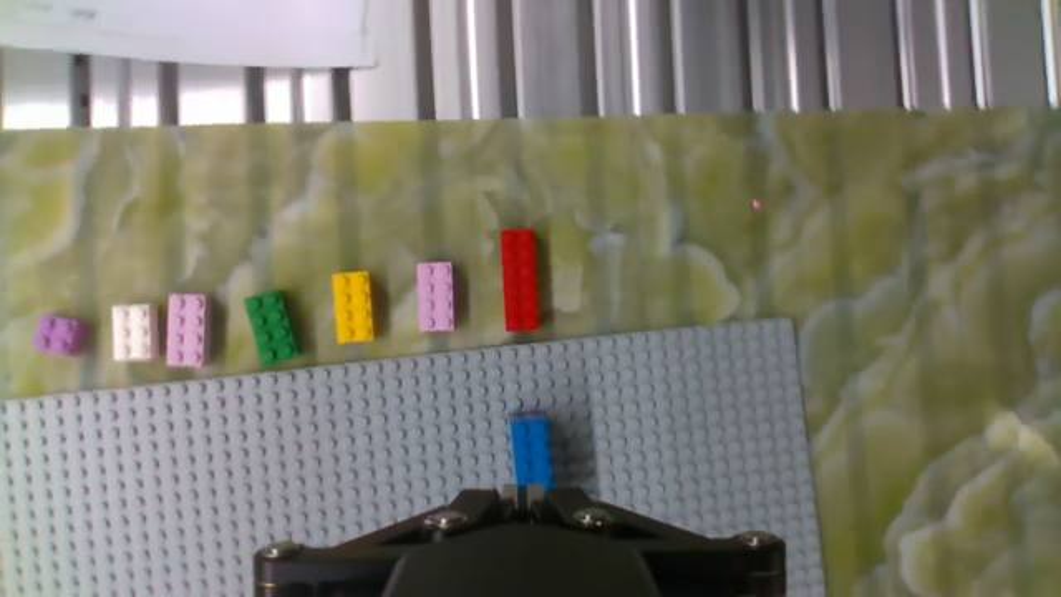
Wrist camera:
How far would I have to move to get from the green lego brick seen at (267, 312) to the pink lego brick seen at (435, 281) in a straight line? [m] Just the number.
0.08

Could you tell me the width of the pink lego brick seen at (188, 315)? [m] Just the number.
0.02

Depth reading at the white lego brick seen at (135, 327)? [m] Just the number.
0.34

